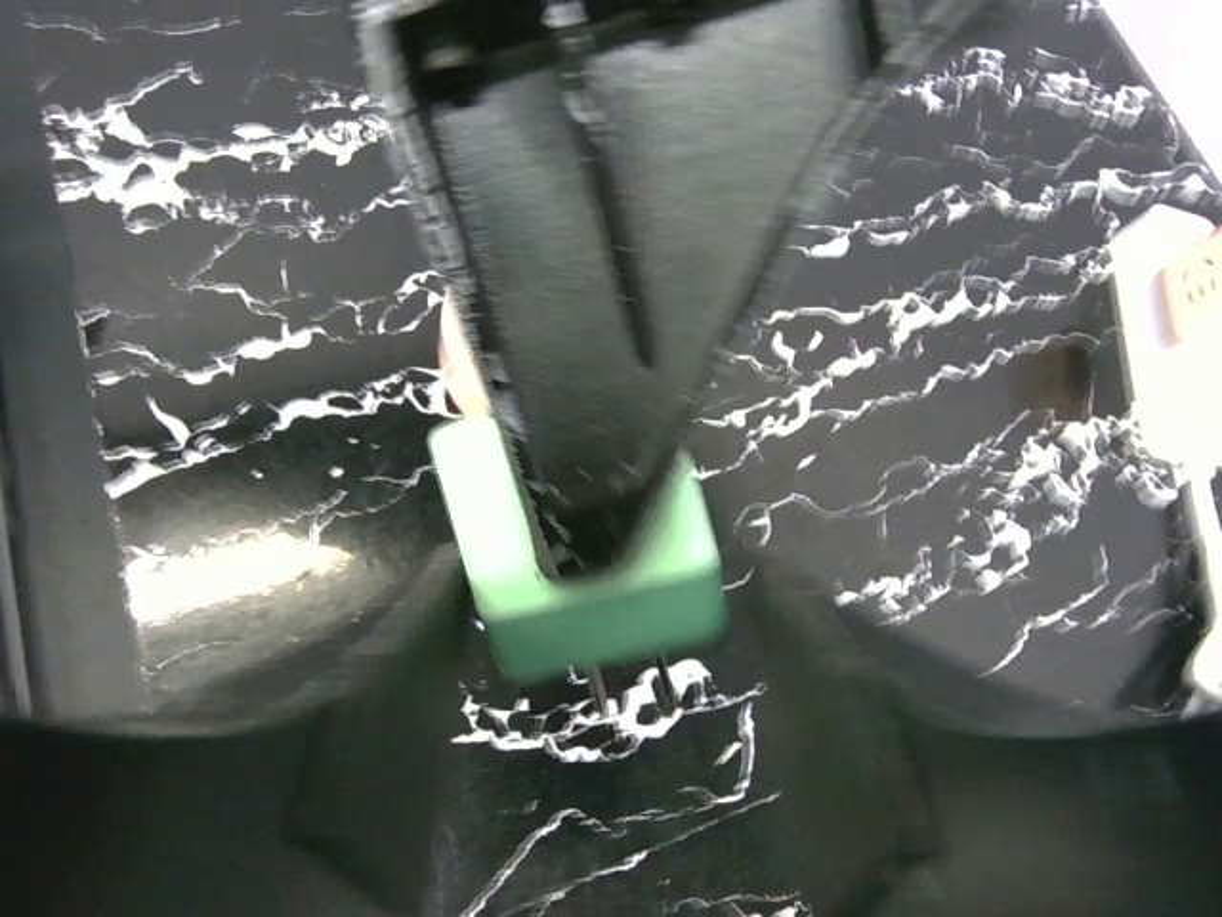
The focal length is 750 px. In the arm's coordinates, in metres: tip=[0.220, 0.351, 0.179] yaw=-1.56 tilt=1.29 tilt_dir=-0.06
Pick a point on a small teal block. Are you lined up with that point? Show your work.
Small teal block: at (652, 606)
Spot straight below the gripper: (609, 564)
Gap right in the picture ≈ 0.002 m
Gap up in the picture ≈ -0.014 m
Picture right, in the arm's axes = (cos(yaw), sin(yaw)) = (cos(-1.56), sin(-1.56)) = (0.011, -1.000)
Picture up, in the arm's axes = (-sin(yaw), cos(yaw)) = (1.000, 0.011)
Move = gap right × picture right + gap up × picture up = 0.002 × (0.011, -1.000) + (-0.014) × (1.000, 0.011) = (-0.014, -0.002) m
New position = tip + move = (0.220, 0.351) + (-0.014, -0.002) = (0.206, 0.349) m
Distance to move = √((-0.014)² + (-0.002)²) = 0.014 m
Lined up (within 0.02 m)? 0.014 < 0.02, so yes
